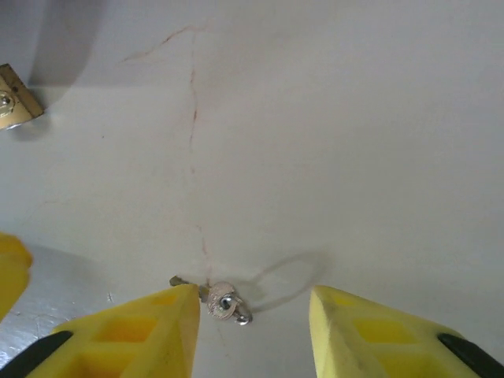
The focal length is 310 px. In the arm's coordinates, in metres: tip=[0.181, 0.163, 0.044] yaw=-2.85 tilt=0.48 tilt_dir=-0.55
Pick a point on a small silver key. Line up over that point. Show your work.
Small silver key: at (220, 299)
Spot straight below the gripper: (280, 265)
Error right in the picture ~ -0.027 m
Error up in the picture ~ -0.020 m
Picture right, in the arm's axes = (cos(yaw), sin(yaw)) = (cos(-2.85), sin(-2.85)) = (-0.958, -0.287)
Picture up, in the arm's axes = (-sin(yaw), cos(yaw)) = (0.287, -0.958)
Move = error right * picture right + error up * picture up = -0.027 * (-0.958, -0.287) + (-0.020) * (0.287, -0.958) = (0.020, 0.027) m
Target = tip + move = (0.181, 0.163) + (0.020, 0.027) = (0.201, 0.190) m
Length of the move = sqrt(0.020**2 + 0.027**2) = 0.034 m
Lined up to begin with (within 0.02 m)? 0.034 >= 0.02, so no
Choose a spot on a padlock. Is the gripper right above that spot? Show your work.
Padlock: at (14, 102)
Spot straight below the gripper: (280, 265)
Error right in the picture ~ -0.127 m
Error up in the picture ~ 0.068 m
Picture right, in the arm's axes = (cos(yaw), sin(yaw)) = (cos(-2.85), sin(-2.85)) = (-0.958, -0.287)
Picture up, in the arm's axes = (-sin(yaw), cos(yaw)) = (0.287, -0.958)
Move = error right * picture right + error up * picture up = -0.127 * (-0.958, -0.287) + 0.068 * (0.287, -0.958) = (0.141, -0.029) m
Target = tip + move = (0.181, 0.163) + (0.141, -0.029) = (0.322, 0.134) m
Length of the move = sqrt(0.141**2 + (-0.029)**2) = 0.144 m
Lined up (within 0.02 m)? 0.144 >= 0.02, so no
